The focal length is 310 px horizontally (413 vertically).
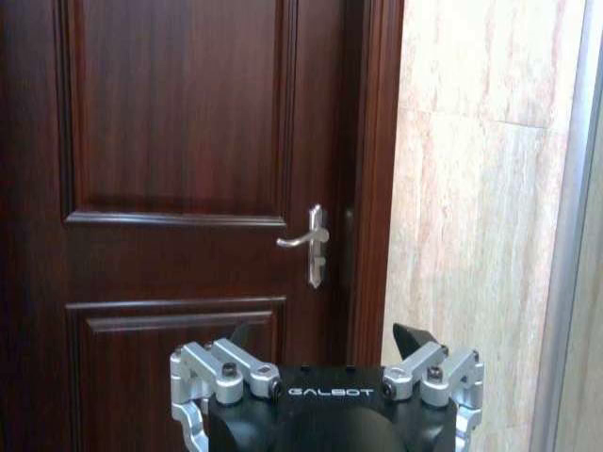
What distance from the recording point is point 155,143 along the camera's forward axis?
61.0cm

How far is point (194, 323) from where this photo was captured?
2.203 feet

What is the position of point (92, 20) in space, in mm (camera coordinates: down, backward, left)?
(-283, -558, 388)

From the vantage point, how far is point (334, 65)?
685 mm

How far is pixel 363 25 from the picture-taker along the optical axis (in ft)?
1.997

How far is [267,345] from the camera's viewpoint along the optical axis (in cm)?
72.3

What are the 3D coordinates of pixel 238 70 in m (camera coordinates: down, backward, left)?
(-0.245, -0.636, 0.140)

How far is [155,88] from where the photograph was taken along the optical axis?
59.9cm

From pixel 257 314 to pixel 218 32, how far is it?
454 millimetres

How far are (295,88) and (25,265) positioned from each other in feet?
1.896

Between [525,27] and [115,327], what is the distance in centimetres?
100.8

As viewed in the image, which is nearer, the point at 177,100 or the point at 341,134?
the point at 177,100

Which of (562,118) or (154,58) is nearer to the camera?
(154,58)

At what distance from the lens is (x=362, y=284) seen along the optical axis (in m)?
0.641

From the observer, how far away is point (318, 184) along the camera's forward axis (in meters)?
0.705

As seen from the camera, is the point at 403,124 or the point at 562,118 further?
the point at 562,118

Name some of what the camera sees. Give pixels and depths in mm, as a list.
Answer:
- metal handle (310, 241): 698 mm
- dark wooden door (179, 188): 631 mm

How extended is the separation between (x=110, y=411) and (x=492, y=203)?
90.9 centimetres
